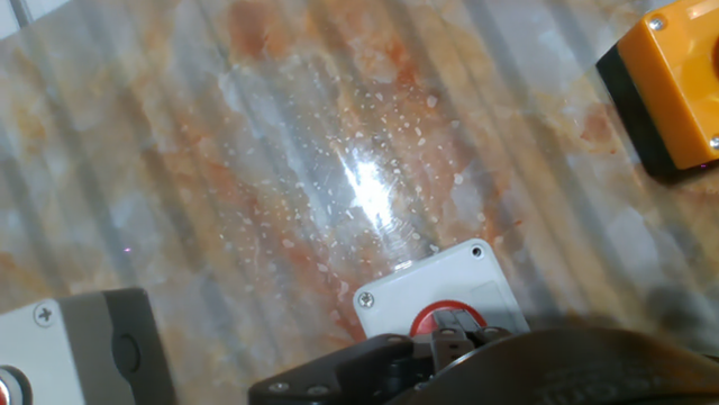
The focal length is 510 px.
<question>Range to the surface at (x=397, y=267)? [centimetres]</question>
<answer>Roughly 31.1cm from the viewpoint.</answer>
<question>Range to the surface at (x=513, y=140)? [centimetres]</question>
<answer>Roughly 31.4cm from the viewpoint.</answer>
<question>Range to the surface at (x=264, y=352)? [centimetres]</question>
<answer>Roughly 31.3cm from the viewpoint.</answer>
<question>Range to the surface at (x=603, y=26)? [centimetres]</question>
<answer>Roughly 31.6cm from the viewpoint.</answer>
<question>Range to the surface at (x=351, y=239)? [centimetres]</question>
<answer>Roughly 31.6cm from the viewpoint.</answer>
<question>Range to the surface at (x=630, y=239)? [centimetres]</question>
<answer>Roughly 30.3cm from the viewpoint.</answer>
